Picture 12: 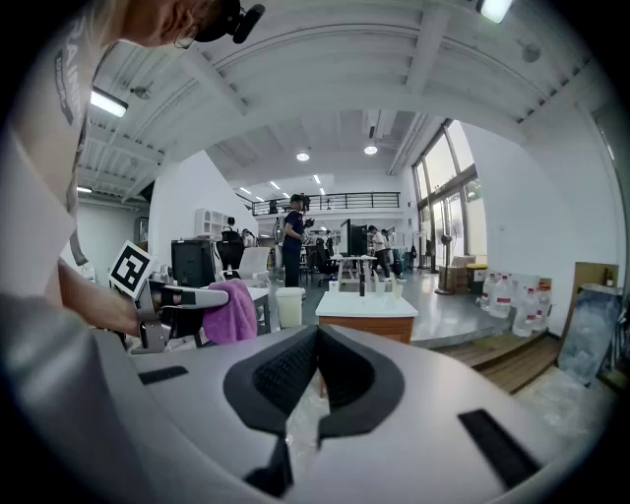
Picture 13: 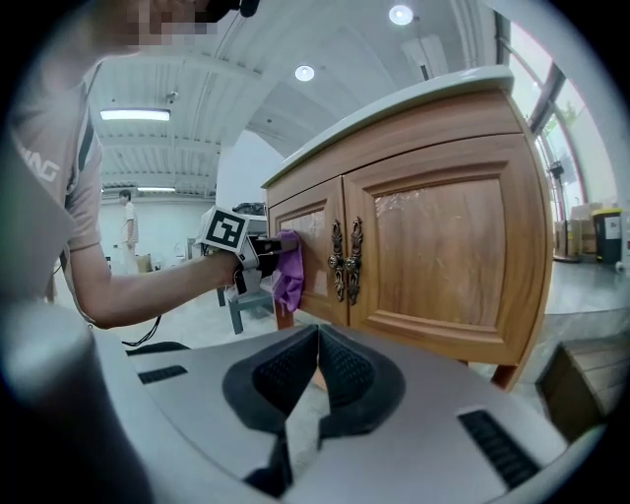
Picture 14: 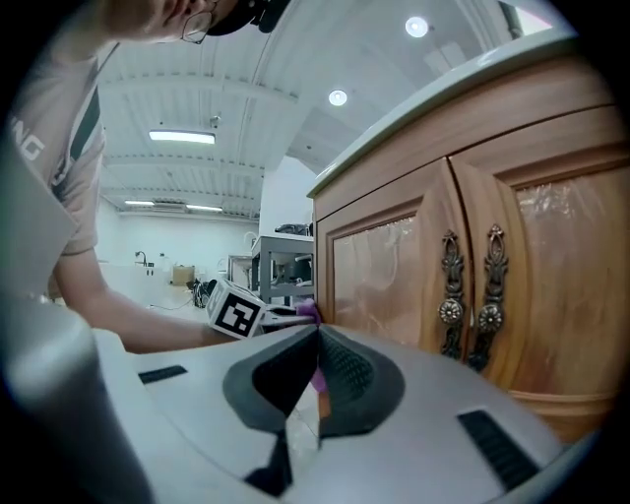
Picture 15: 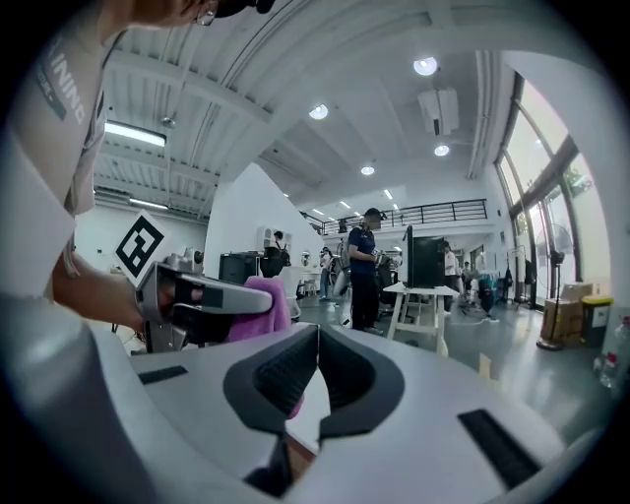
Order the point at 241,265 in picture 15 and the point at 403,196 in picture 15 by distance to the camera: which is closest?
The point at 241,265 in picture 15
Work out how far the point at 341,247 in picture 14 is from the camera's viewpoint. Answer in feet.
0.9 feet
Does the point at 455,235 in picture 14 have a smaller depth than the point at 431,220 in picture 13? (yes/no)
Yes
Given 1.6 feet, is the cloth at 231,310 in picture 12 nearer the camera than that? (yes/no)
Yes
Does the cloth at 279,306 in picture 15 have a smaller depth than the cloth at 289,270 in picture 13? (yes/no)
Yes
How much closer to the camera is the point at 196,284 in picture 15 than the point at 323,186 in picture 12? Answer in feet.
22.4 feet
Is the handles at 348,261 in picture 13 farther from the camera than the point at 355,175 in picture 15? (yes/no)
No
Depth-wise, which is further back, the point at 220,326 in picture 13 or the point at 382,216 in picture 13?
The point at 220,326 in picture 13
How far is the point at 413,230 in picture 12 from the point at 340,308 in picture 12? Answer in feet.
18.6 feet
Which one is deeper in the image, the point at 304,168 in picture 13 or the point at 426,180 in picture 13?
The point at 304,168 in picture 13
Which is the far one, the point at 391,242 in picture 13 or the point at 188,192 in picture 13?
The point at 188,192 in picture 13
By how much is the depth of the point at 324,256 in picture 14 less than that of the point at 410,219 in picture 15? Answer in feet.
16.8 feet
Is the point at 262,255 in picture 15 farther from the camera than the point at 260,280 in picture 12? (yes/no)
Yes
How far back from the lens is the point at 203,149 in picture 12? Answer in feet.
5.2 feet
